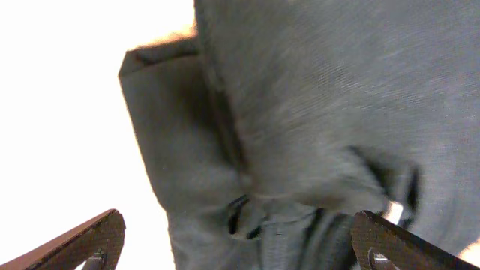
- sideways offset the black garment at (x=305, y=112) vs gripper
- 0.040 metres right.
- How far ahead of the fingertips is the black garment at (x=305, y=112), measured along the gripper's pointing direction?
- 0.066 metres.
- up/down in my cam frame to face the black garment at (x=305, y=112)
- Up.
